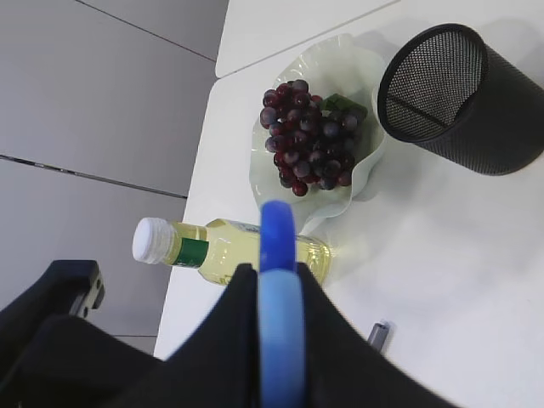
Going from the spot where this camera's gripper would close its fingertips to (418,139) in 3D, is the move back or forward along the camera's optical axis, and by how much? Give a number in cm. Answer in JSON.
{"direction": "forward", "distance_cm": 15.8}

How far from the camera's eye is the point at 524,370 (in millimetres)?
288

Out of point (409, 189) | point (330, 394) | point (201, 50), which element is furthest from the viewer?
point (201, 50)

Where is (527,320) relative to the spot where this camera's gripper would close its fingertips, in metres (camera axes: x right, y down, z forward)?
(0.178, 0.067, 0.173)

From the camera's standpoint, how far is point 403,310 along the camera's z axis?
0.374m

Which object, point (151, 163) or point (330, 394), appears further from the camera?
point (151, 163)

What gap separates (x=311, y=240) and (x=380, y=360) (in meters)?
0.397

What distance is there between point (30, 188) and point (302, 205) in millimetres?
757

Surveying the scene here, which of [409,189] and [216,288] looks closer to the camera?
[409,189]

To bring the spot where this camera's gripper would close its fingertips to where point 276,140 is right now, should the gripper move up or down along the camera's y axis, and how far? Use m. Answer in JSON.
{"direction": "up", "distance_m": 0.075}

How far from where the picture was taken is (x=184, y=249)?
14.73 inches

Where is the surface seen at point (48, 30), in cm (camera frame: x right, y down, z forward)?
(-52.8, -36.9, 98.4)

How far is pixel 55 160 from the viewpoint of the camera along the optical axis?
992mm

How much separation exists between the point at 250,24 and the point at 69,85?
517 mm

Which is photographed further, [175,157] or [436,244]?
[175,157]

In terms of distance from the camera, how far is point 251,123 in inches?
26.48

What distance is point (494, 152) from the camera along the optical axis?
0.292 meters

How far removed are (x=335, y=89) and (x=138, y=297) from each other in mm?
850

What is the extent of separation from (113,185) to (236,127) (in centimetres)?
50.6

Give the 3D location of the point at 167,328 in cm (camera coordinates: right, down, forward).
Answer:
(-19.1, 25.5, 76.0)

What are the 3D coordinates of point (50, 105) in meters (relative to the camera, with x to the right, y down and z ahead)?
(-0.522, -0.192, 0.986)

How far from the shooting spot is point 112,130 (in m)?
1.068

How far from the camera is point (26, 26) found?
95.8cm

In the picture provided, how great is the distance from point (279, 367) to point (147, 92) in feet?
3.719

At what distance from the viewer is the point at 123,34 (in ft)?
3.564

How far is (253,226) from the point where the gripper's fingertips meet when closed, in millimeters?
308

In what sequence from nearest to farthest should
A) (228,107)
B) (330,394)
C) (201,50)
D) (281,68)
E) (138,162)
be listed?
(330,394), (281,68), (228,107), (138,162), (201,50)
